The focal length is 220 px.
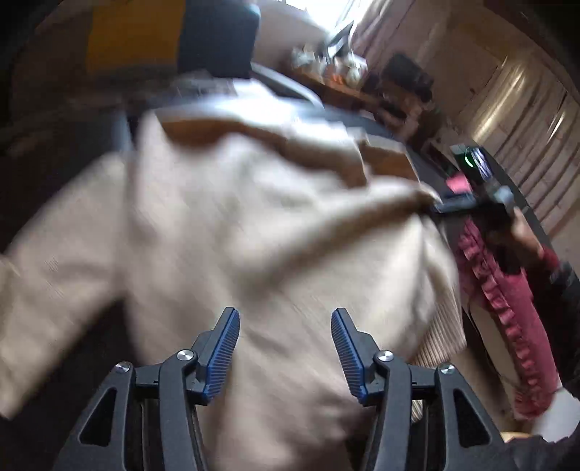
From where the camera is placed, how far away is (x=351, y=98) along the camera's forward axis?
1.065 m

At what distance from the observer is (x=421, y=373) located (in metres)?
0.065

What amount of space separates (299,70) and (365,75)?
45.7 cm

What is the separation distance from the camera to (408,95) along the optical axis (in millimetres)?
1423

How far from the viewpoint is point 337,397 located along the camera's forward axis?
130mm

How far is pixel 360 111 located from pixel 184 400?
159.0cm

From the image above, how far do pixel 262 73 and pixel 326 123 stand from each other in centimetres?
60.9

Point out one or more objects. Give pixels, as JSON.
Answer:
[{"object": "beige knit sweater", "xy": [232, 232]}, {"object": "pink ruffled garment", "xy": [508, 301]}]

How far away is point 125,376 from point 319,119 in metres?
0.589

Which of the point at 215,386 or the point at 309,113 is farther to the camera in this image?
the point at 309,113

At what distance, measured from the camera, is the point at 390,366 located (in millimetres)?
66

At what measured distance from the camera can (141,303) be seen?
0.138m

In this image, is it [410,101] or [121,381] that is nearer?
[121,381]

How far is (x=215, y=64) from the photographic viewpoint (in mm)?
653

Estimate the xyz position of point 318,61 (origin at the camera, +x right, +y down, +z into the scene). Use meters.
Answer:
(0.207, -1.150, 0.986)

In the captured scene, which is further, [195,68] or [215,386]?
[195,68]

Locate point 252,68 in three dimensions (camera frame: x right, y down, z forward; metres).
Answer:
(-0.148, -0.833, 0.761)

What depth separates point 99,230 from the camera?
15.5 cm
